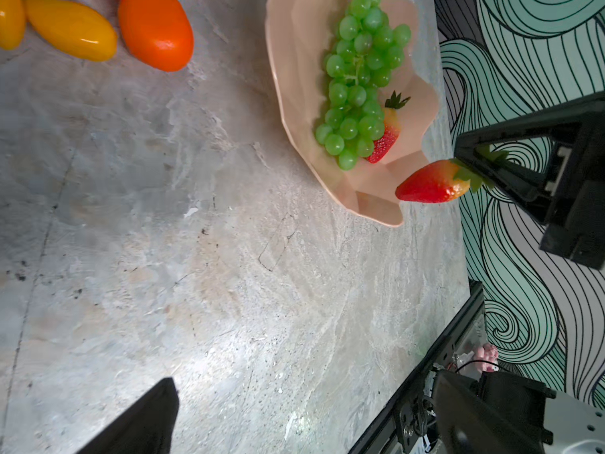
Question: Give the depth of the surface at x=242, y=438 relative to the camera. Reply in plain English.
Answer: In camera coordinates, the surface at x=242, y=438 has a depth of 21.9 cm.

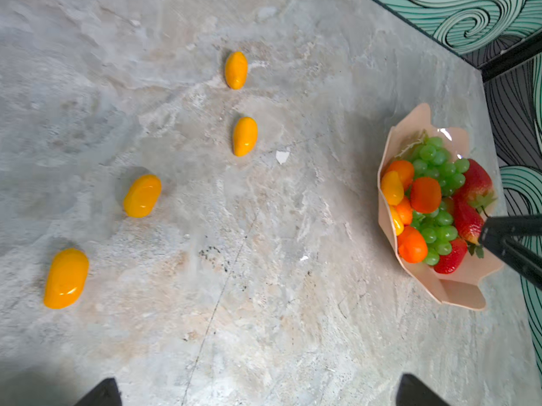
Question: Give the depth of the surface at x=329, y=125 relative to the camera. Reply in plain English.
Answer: In camera coordinates, the surface at x=329, y=125 has a depth of 39.2 cm.

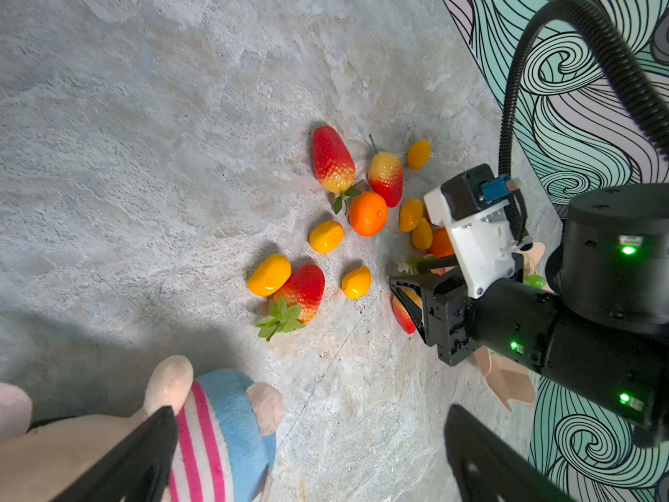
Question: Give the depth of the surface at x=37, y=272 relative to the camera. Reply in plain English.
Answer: In camera coordinates, the surface at x=37, y=272 has a depth of 15.0 cm.

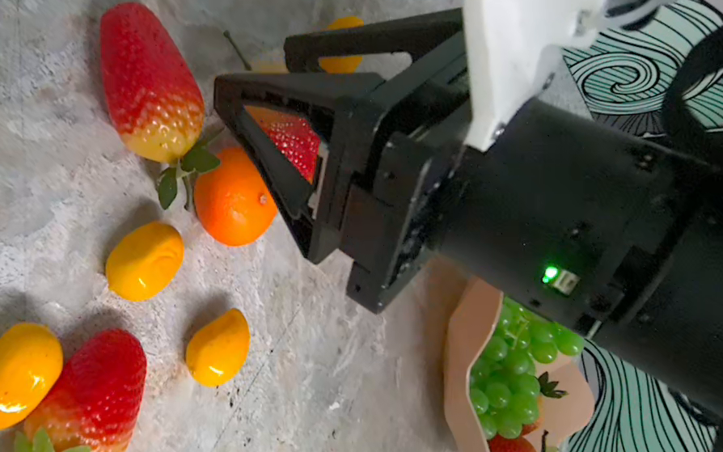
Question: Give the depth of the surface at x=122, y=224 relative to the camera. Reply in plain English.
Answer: In camera coordinates, the surface at x=122, y=224 has a depth of 21.7 cm.

